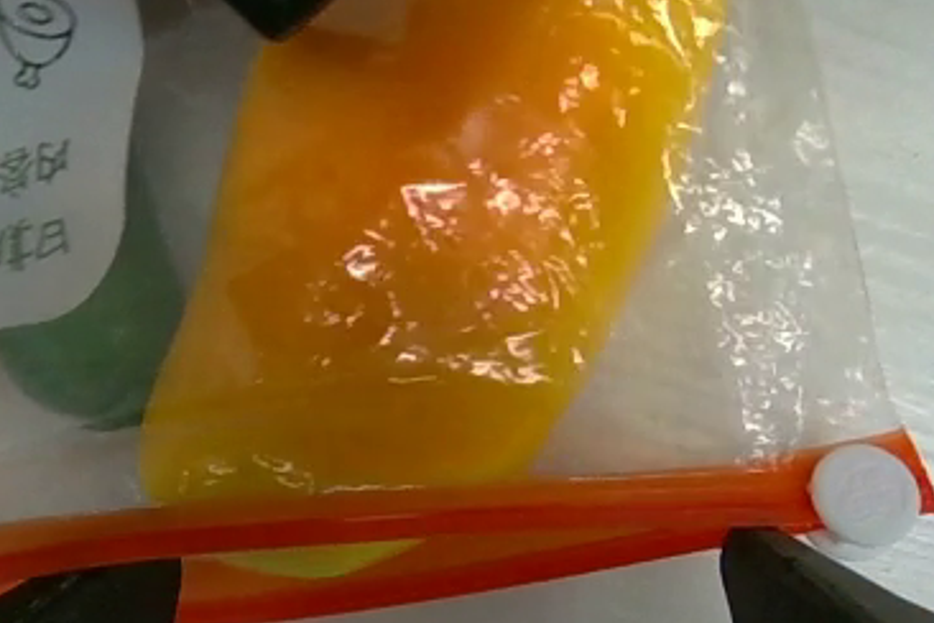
Someone meant to say 'the right one' of the yellow-orange pepper at pixel 442,210 and the white slider, as the camera sees them, but said 'the left one' by mistake. Which did they intend, the white slider or the yellow-orange pepper at pixel 442,210? Return JSON. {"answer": "the white slider"}
Suppose I mirror this picture across its vertical axis. Would the white slider then appear on the right or left? Return JSON. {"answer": "left"}
